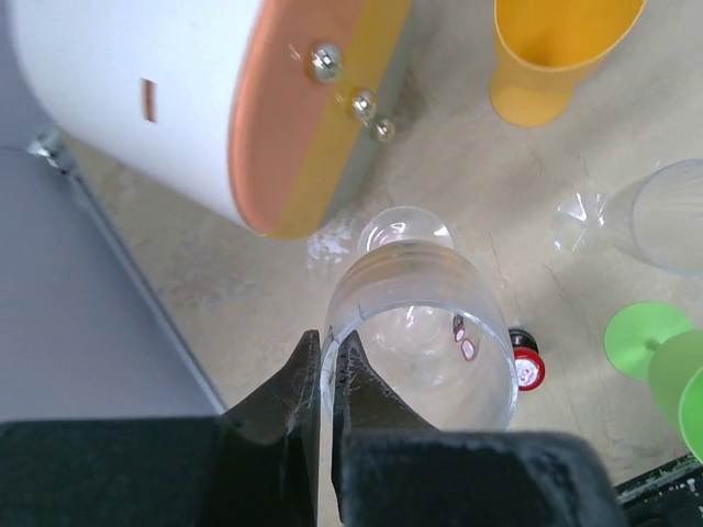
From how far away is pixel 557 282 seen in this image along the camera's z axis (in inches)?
16.10

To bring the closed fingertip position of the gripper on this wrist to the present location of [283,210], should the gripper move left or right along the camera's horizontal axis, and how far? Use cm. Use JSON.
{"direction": "left", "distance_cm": 4.2}

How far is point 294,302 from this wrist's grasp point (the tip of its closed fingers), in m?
0.340

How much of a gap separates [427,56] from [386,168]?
11.7cm

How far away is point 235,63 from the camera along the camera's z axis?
20.5 centimetres

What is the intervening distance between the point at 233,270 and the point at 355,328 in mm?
391

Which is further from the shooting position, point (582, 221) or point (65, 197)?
point (65, 197)

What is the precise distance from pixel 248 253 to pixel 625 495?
0.458 meters

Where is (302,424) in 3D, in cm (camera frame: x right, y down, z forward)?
(-0.9, 2.7, 7.3)

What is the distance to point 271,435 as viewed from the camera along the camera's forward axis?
0.063m

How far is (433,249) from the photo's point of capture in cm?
18.3

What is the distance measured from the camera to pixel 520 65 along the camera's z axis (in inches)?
10.02

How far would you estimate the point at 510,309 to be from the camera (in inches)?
16.63

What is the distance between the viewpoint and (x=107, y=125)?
263mm

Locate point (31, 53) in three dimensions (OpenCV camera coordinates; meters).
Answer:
(-0.197, -0.130, 0.256)

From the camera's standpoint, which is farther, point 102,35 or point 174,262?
point 174,262

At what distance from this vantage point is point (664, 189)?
0.212 metres

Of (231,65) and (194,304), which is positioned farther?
(194,304)

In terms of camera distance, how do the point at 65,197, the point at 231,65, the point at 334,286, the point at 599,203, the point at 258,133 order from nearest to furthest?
1. the point at 231,65
2. the point at 258,133
3. the point at 599,203
4. the point at 334,286
5. the point at 65,197

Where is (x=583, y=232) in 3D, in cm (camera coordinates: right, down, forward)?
(21.3, -3.3, 39.9)

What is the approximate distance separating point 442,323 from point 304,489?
0.130 m

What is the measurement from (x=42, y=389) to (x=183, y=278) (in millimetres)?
179

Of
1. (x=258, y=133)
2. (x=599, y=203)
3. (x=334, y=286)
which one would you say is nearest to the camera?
(x=258, y=133)

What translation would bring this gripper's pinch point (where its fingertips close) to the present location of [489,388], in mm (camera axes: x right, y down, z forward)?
(59, 21, 14)

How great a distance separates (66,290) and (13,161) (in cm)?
20.0

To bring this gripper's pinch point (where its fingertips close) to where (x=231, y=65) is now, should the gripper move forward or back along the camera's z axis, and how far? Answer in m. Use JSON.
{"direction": "forward", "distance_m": 0.058}

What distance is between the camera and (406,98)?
43.2 centimetres
